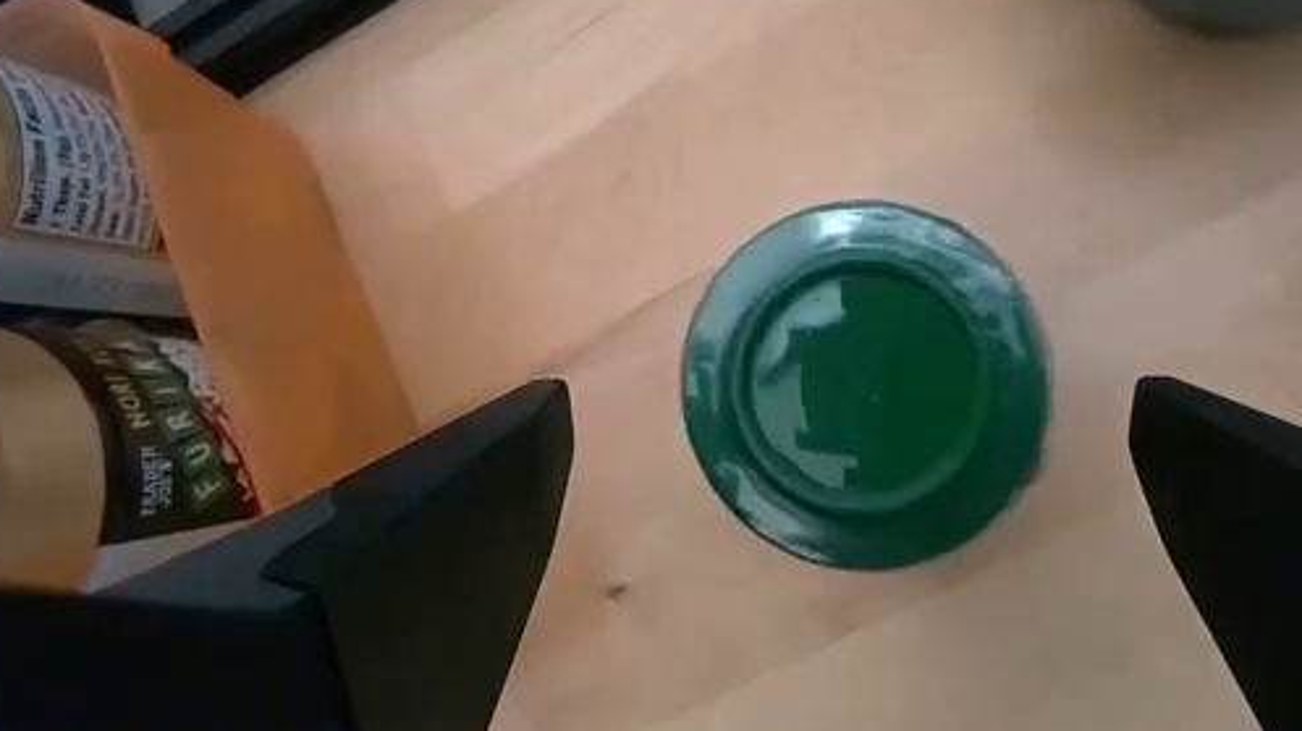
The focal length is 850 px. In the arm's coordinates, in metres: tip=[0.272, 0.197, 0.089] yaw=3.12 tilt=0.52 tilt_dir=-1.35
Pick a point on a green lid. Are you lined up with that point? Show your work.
Green lid: pixel (863, 381)
Spot straight below the gripper: (841, 426)
Error right in the picture ≈ 0.003 m
Error up in the picture ≈ 0.006 m
Picture right, in the arm's axes = (cos(yaw), sin(yaw)) = (cos(3.12), sin(3.12)) = (-1.000, 0.022)
Picture up, in the arm's axes = (-sin(yaw), cos(yaw)) = (-0.022, -1.000)
Move = error right × picture right + error up × picture up = 0.003 × (-1.000, 0.022) + 0.006 × (-0.022, -1.000) = (-0.003, -0.006) m
Target = tip + move = (0.272, 0.197) + (-0.003, -0.006) = (0.269, 0.191) m
Distance to move = √((-0.003)² + (-0.006)²) = 0.007 m
Lined up (within 0.02 m)? 0.007 < 0.02, so yes
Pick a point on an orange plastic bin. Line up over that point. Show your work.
Orange plastic bin: pixel (237, 297)
Spot straight below the gripper: (841, 426)
Error right in the picture ≈ -0.131 m
Error up in the picture ≈ 0.026 m
Picture right, in the arm's axes = (cos(yaw), sin(yaw)) = (cos(3.12), sin(3.12)) = (-1.000, 0.022)
Picture up, in the arm's axes = (-sin(yaw), cos(yaw)) = (-0.022, -1.000)
Move = error right × picture right + error up × picture up = -0.131 × (-1.000, 0.022) + 0.026 × (-0.022, -1.000) = (0.130, -0.029) m
Target = tip + move = (0.272, 0.197) + (0.130, -0.029) = (0.402, 0.168) m
Distance to move = √(0.130² + (-0.029)²) = 0.133 m
Lined up already (within 0.02 m)? 0.133 ≥ 0.02, so no
